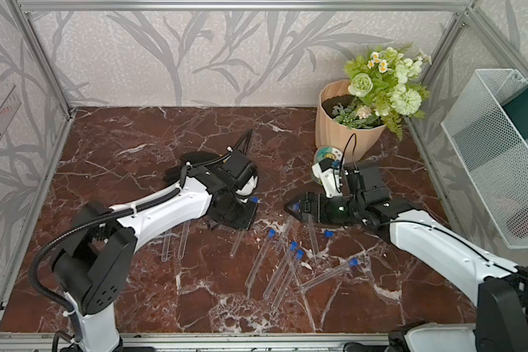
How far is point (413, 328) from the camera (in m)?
0.666
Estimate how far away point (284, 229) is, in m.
0.948
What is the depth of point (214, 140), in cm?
115.1
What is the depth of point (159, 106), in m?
1.257
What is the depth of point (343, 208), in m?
0.744
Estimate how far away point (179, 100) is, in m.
1.256
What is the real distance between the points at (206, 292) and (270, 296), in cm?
14.9
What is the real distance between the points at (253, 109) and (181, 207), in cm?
71.6
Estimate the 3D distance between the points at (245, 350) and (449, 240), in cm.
48.7
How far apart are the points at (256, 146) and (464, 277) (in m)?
0.699
